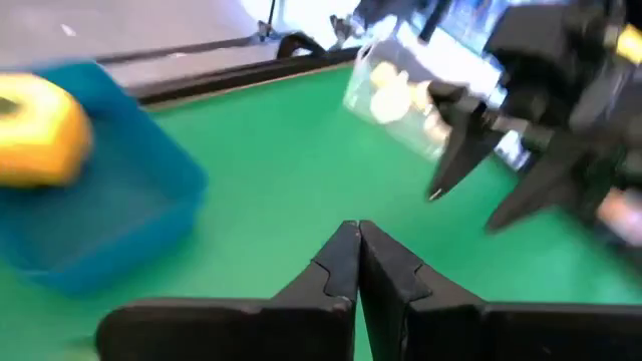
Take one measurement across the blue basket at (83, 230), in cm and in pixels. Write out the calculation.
True size ≈ 17.5 cm
Edge pixels: (76, 293), (126, 95)
Size in pixels = √((126 - 76)² + (293 - 95)²) = 204 px
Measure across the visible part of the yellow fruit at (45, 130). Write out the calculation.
True size ≈ 8.2 cm
Edge pixels: (45, 80), (45, 184)
Size in pixels = 184 - 80 = 104 px
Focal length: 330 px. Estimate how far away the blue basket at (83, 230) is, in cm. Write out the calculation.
Distance from the camera = focal length × true size / size in pixels = 330 × 17.5 / 204 = 28.3 cm
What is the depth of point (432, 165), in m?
0.49
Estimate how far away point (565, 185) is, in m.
0.20
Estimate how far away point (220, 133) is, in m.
0.39
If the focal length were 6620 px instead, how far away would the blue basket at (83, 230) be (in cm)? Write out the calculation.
Distance from the camera = focal length × true size / size in pixels = 6620 × 17.5 / 204 = 567.9 cm
